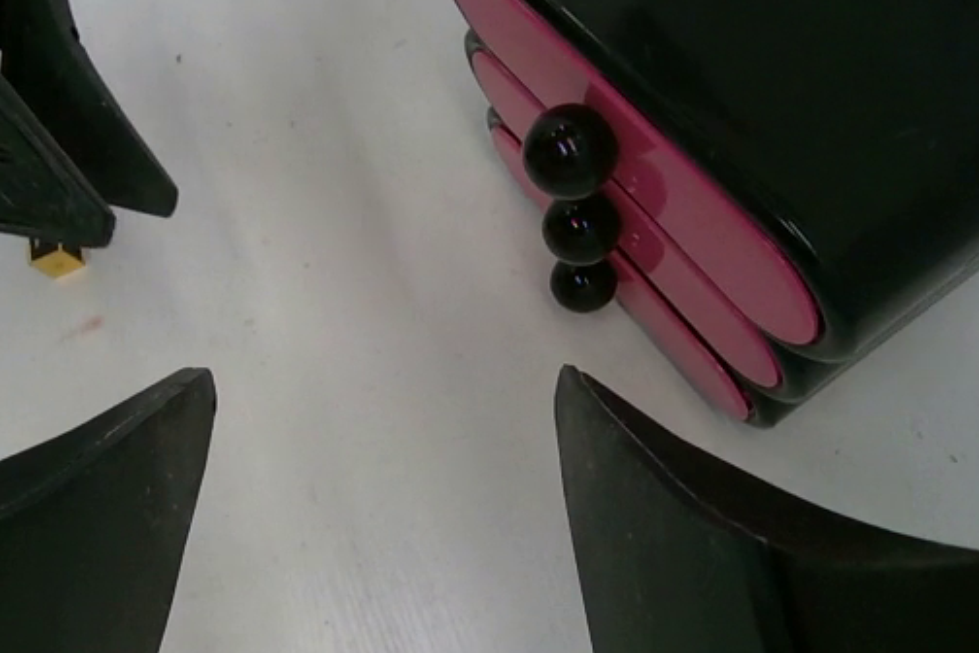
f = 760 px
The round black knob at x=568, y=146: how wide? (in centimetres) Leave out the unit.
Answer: 2.9
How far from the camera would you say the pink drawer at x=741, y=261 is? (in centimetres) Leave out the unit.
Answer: 21.6
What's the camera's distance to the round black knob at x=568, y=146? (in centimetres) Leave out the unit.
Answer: 23.8
